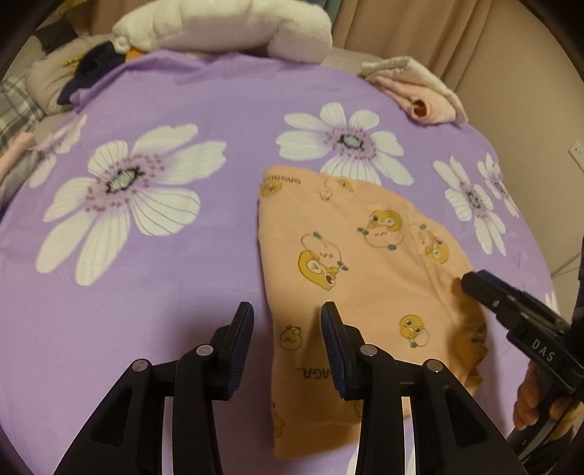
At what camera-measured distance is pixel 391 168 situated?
0.312 meters

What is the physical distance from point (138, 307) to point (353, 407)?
0.526 feet

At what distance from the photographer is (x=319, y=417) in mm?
100

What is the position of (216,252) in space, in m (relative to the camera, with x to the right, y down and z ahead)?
(-0.060, 0.001, 0.176)

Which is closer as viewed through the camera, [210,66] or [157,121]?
[157,121]

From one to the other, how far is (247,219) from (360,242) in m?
0.103

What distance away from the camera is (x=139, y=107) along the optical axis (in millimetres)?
269

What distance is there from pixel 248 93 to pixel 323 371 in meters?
0.437

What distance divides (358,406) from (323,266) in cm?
9.8

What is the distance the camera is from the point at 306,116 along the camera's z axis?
1.139 feet

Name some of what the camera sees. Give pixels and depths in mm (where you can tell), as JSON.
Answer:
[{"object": "small peach garment", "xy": [365, 263], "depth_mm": 175}, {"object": "purple flowered sheet", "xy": [182, 263], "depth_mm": 165}, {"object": "curtain", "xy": [456, 33]}, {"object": "white plush pillow", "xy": [226, 26]}]

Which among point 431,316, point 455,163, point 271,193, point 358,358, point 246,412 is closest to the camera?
point 358,358

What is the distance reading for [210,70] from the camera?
12.67 inches

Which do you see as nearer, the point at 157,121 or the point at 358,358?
the point at 358,358

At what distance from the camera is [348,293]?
6.12 inches

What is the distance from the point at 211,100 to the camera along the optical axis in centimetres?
31.6

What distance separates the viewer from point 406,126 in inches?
15.44

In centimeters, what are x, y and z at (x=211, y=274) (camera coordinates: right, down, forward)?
(-6.1, 1.7, 16.5)
